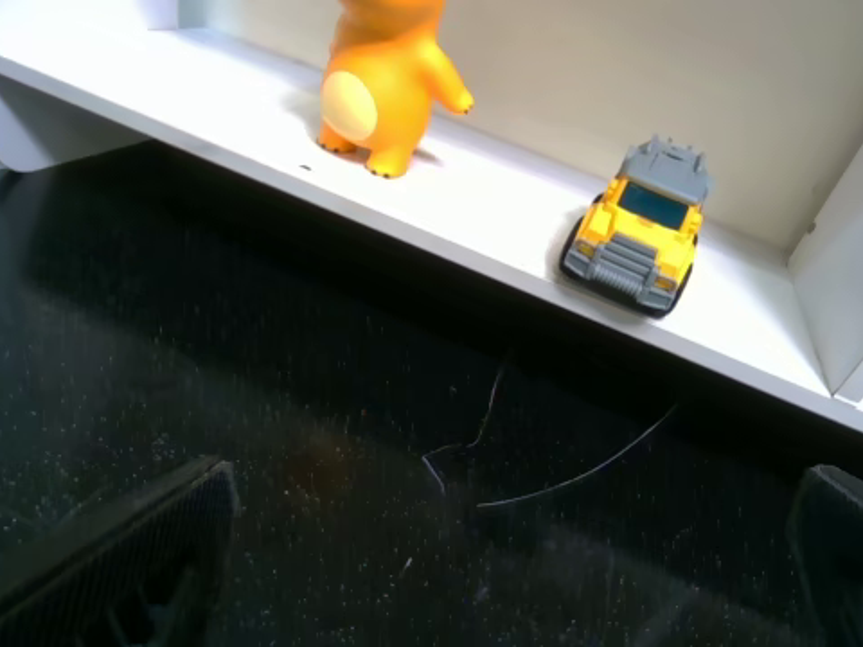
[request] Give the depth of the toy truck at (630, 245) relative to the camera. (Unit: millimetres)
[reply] Approx. 276 mm
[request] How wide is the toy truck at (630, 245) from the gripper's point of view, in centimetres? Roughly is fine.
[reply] Approx. 5 cm
